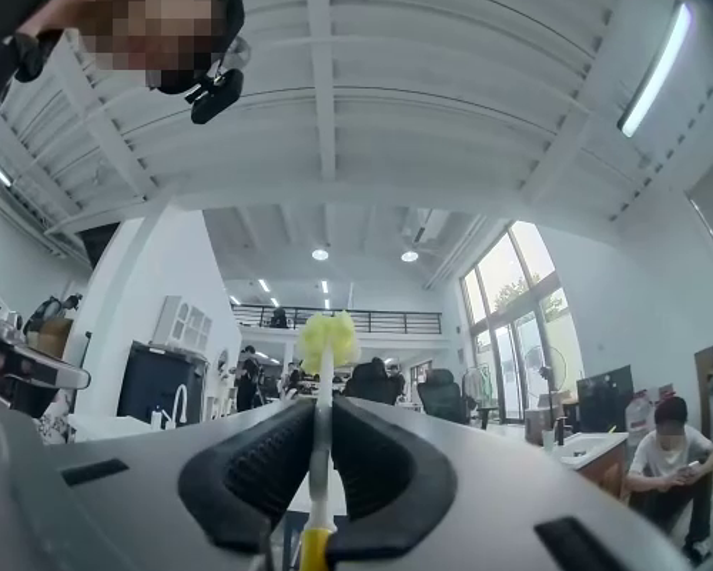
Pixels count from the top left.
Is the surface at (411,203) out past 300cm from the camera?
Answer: No
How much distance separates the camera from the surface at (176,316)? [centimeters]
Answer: 227.6cm
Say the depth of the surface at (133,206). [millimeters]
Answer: 1425mm
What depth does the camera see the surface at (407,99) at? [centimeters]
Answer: 120.7cm
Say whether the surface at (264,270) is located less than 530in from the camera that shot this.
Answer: Yes
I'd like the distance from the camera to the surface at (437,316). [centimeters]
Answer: 739.9cm
